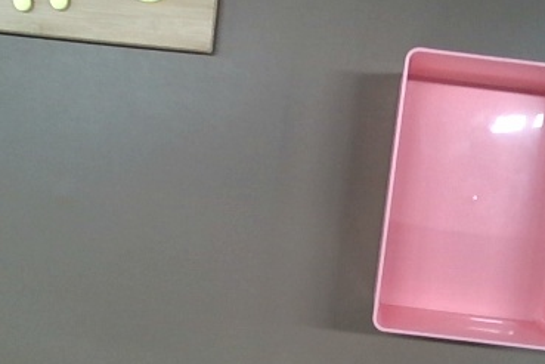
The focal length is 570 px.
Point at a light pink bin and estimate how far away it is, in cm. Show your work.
Location: (502, 138)
Edge pixels: (477, 340), (513, 60)
Size in pixels = sqrt((513 - 477)^2 + (340 - 60)^2) = 282 px
True size ≈ 32.6 cm
Distance = focal length * true size / size in pixels = 570 * 32.6 / 282 = 65.9 cm
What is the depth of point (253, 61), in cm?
73.4
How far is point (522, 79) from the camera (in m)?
0.689
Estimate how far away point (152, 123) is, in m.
0.741
